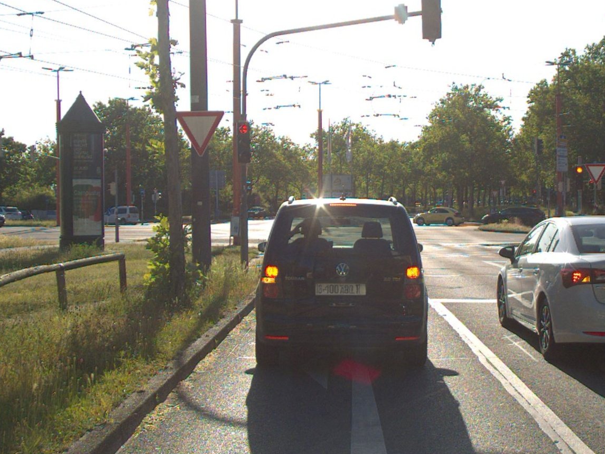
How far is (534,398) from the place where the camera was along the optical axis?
7044 millimetres

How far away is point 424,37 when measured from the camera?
1672cm

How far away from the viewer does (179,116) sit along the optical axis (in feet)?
46.2

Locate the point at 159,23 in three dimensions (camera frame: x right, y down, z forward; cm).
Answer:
(-204, -277, 1223)

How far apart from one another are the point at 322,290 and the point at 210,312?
13.0 ft

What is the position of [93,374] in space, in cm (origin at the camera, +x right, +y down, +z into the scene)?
(-170, 115, 710)

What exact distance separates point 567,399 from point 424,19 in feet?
36.5

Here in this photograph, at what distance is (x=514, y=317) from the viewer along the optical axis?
11388mm

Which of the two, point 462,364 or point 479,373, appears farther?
point 462,364

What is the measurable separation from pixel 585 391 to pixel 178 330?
4465 mm

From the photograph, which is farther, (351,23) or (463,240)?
(463,240)

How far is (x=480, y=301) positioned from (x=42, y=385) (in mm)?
9900

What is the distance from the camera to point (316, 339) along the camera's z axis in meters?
7.95

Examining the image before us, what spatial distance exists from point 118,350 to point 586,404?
427 cm

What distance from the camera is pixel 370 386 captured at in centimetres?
757

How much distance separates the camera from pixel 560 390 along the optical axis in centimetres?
729

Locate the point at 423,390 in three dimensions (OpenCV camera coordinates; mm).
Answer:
(1041, 1338, 7317)

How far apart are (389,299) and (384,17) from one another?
34.4 feet

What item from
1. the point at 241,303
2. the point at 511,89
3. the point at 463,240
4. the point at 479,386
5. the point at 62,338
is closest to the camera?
the point at 479,386

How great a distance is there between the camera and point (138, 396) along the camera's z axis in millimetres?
6477

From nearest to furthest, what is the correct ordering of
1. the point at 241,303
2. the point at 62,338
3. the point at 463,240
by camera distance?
the point at 62,338, the point at 241,303, the point at 463,240

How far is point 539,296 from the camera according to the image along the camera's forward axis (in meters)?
9.33

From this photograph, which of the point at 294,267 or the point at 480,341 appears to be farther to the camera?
the point at 480,341
